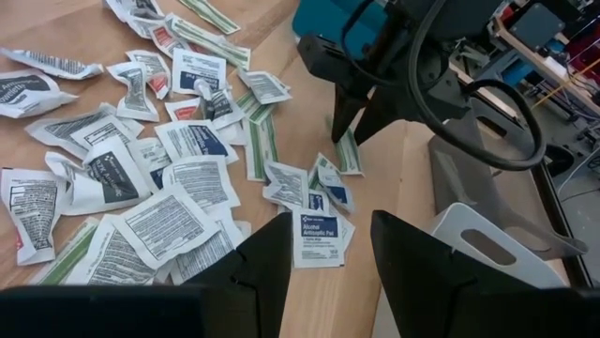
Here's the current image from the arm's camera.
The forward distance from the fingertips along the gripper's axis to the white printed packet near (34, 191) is 72 mm.
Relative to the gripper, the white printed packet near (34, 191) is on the left.
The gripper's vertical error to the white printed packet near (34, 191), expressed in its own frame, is 20 mm down.
